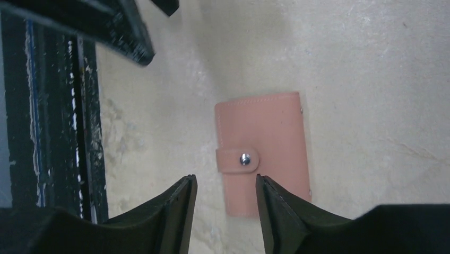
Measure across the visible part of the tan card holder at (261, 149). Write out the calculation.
Actual size: about 8.6 cm
Edge pixels: (217, 161), (305, 150)
Size in the image = sqrt((305 - 217)^2 + (161 - 150)^2) = 89 px
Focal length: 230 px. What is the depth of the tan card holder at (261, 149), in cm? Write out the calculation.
Distance = focal length * actual size / size in the image = 230 * 8.6 / 89 = 22.2 cm
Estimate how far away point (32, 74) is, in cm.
29.2
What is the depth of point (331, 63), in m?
0.203
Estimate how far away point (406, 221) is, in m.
0.032
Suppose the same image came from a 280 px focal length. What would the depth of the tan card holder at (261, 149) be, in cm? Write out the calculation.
Distance = focal length * actual size / size in the image = 280 * 8.6 / 89 = 27.1 cm
